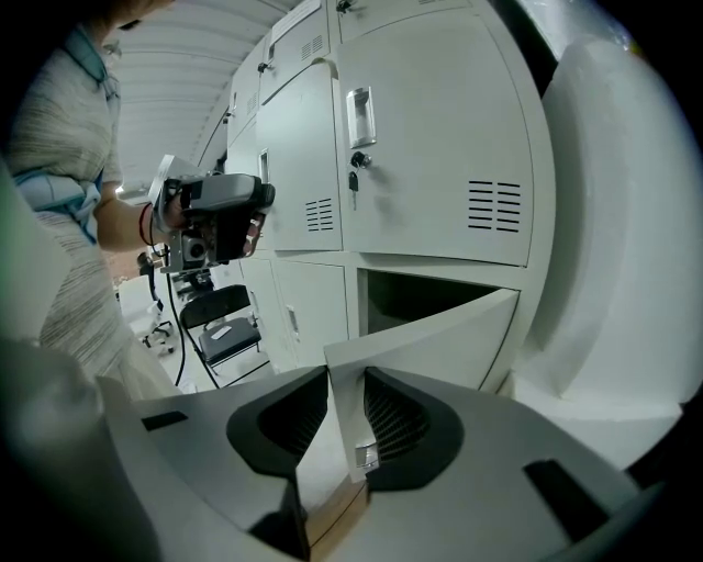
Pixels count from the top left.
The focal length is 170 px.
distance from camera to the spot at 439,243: 205 mm
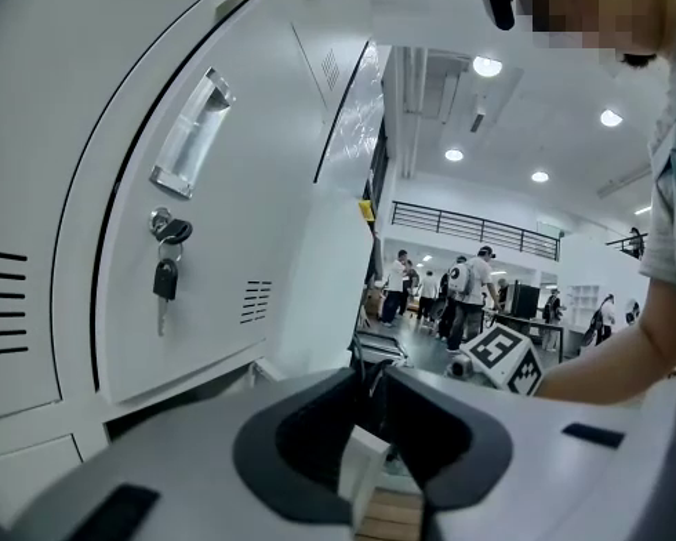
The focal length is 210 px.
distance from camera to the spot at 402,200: 5152 mm
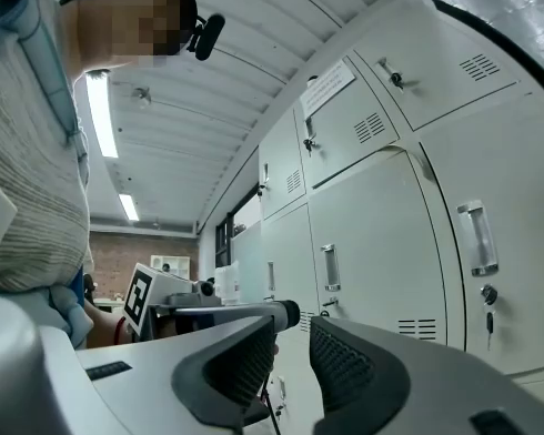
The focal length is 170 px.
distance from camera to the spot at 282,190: 610 mm
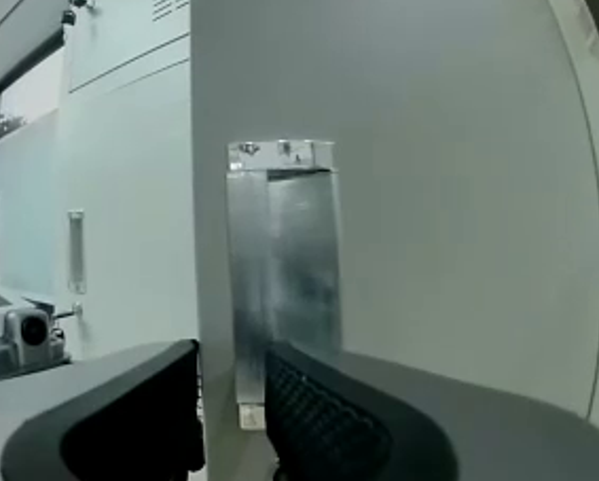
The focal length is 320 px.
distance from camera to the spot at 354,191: 123 mm
